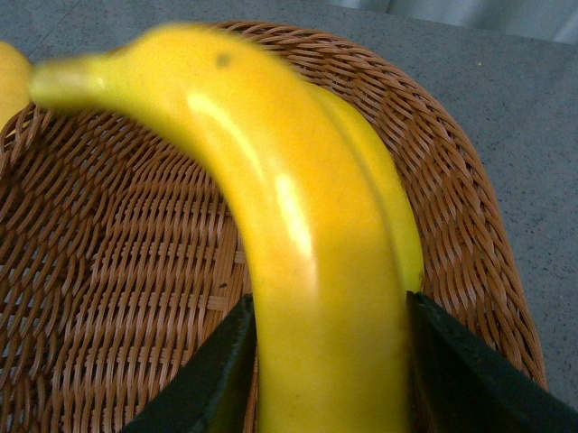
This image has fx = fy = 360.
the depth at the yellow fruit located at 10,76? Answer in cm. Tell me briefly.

It's roughly 24.5 centimetres from the lens.

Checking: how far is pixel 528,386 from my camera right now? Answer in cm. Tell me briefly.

The camera is 6.5 centimetres from pixel 528,386.

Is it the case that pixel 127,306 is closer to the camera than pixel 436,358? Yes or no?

no

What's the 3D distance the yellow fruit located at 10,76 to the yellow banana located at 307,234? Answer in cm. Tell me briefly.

Somewhere around 27.4 centimetres.

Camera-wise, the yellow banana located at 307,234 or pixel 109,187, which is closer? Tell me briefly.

I'd say the yellow banana located at 307,234.

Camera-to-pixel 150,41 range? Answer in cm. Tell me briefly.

Roughly 10.0 centimetres from the viewpoint.

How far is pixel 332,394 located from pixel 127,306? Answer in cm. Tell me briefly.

Close to 15.1 centimetres.

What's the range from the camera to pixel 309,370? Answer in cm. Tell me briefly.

Roughly 8.1 centimetres.

